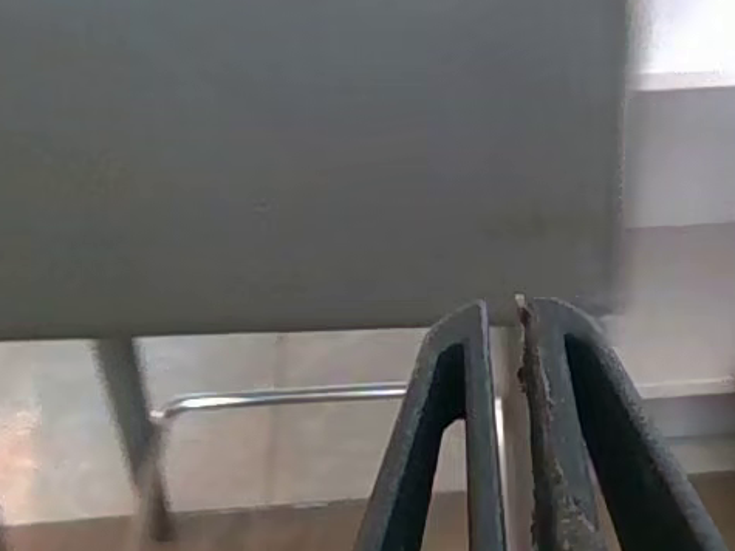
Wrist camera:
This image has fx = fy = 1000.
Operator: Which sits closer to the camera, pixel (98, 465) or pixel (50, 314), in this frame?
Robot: Pixel (50, 314)
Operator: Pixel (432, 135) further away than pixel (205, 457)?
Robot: Nope
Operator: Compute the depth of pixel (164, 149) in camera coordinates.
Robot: 37.8 centimeters
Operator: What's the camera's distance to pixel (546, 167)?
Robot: 37.7 centimeters
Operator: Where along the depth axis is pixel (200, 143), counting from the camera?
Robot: 37.6 centimeters
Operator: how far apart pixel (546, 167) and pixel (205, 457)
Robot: 83.0 centimeters
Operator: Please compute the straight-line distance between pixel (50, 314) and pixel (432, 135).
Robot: 17.6 centimeters
